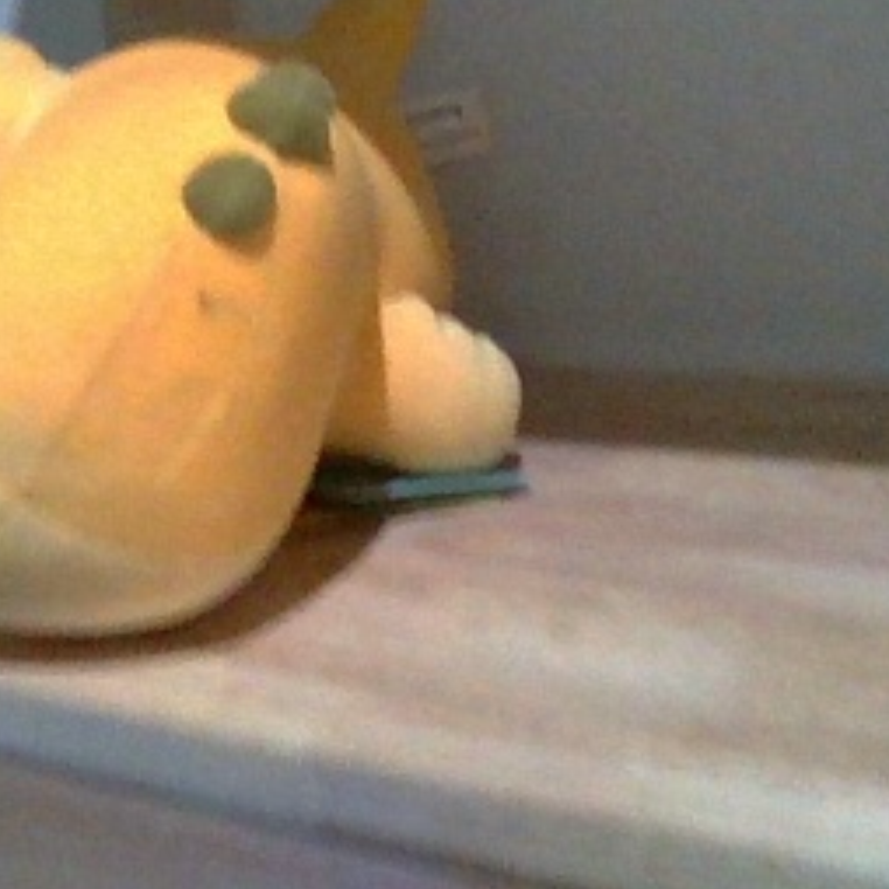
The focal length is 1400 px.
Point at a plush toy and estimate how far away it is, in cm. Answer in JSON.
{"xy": [176, 295], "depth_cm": 26.6}
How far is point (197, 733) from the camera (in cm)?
25.7
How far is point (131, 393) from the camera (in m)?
0.264
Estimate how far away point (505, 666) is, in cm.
26.8
